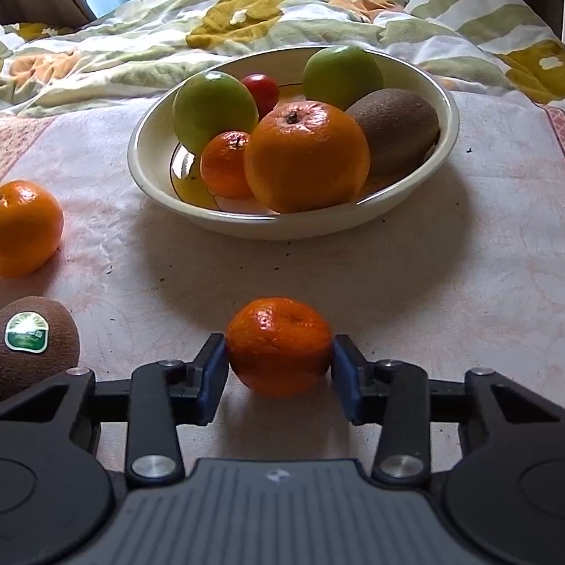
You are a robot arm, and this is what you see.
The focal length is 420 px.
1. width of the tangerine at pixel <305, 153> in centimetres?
5.6 centimeters
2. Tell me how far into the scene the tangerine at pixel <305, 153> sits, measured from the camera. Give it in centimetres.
17.4 centimeters
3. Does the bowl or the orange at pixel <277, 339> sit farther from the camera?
The bowl
